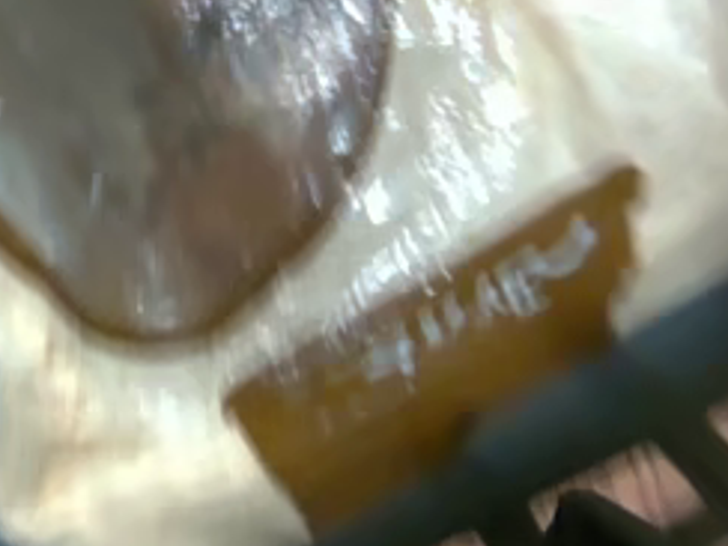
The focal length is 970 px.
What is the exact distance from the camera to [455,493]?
0.624 feet

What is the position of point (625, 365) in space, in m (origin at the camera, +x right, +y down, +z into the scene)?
(0.046, 0.016, 0.194)

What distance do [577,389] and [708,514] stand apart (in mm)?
28

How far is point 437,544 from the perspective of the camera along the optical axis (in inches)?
7.27

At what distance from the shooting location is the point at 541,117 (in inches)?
5.35

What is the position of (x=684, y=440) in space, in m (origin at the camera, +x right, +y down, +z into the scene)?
(0.054, 0.028, 0.188)

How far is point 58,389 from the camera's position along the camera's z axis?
0.150 meters

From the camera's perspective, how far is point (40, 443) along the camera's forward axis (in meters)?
0.157

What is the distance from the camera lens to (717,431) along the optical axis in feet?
0.616

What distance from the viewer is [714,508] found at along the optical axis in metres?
0.180

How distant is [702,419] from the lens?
0.189 m

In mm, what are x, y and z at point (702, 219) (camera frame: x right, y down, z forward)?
(53, -9, 172)

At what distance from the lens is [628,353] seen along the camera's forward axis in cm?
19.4
